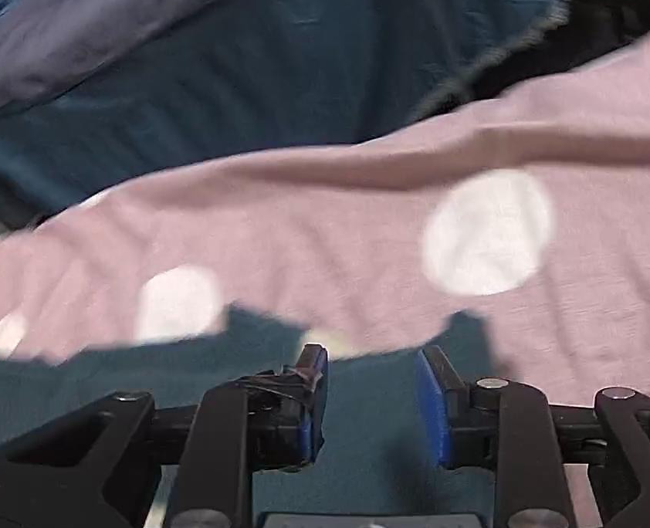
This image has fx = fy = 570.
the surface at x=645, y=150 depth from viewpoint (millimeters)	223
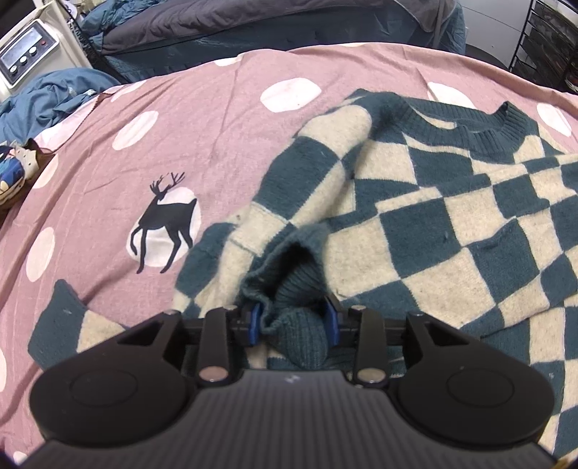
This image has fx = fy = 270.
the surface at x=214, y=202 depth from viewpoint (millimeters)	226
